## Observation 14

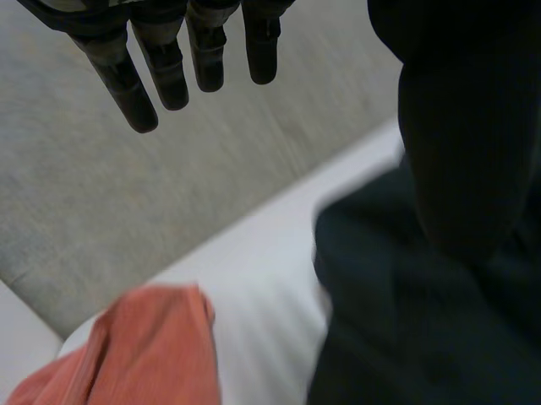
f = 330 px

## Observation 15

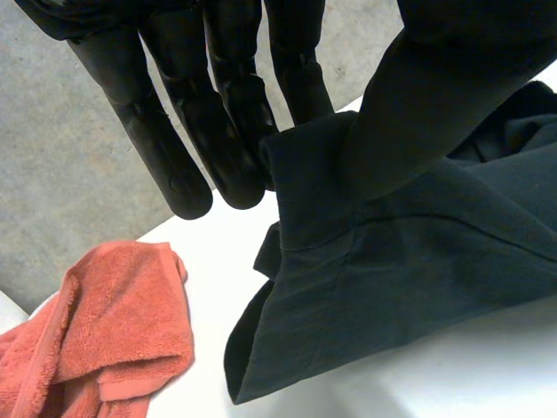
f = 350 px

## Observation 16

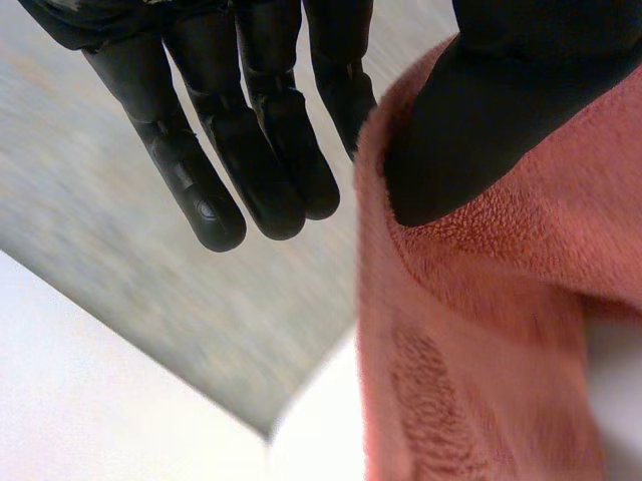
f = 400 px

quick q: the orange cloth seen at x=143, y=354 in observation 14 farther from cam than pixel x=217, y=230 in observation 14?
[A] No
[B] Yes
[A] No
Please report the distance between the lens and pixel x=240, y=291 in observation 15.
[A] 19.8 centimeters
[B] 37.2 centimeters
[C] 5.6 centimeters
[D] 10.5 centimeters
[B] 37.2 centimeters
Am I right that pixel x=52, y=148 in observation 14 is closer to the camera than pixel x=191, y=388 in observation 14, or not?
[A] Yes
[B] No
[B] No
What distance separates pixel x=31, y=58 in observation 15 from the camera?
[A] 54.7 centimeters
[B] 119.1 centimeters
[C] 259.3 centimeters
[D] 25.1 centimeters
[A] 54.7 centimeters
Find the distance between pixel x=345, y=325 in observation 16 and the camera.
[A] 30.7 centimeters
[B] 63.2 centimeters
[B] 63.2 centimeters
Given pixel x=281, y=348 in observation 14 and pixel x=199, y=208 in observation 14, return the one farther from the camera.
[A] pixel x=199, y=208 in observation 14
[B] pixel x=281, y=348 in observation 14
[A] pixel x=199, y=208 in observation 14
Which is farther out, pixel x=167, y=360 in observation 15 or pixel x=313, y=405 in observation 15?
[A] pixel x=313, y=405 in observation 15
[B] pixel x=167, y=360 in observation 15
[B] pixel x=167, y=360 in observation 15
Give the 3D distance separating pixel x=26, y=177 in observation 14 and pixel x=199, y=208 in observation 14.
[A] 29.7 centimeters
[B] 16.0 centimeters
[A] 29.7 centimeters
